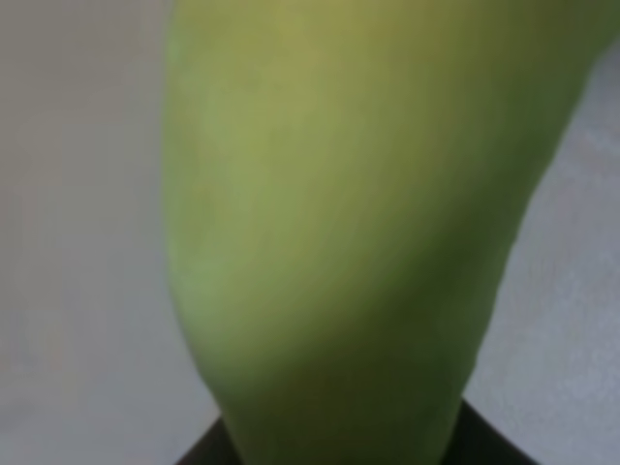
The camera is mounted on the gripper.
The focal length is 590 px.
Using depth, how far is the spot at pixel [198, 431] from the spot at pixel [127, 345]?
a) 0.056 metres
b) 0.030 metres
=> a
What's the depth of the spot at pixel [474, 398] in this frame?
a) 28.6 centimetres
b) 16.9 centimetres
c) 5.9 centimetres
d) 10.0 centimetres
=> a
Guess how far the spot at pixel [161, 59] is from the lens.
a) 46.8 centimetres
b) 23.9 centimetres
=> b
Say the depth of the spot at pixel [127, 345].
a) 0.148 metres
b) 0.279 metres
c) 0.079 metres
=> b
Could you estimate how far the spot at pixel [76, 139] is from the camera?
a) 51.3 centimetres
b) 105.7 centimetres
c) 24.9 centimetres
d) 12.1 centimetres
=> c
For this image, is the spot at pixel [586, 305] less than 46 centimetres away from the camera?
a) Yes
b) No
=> a
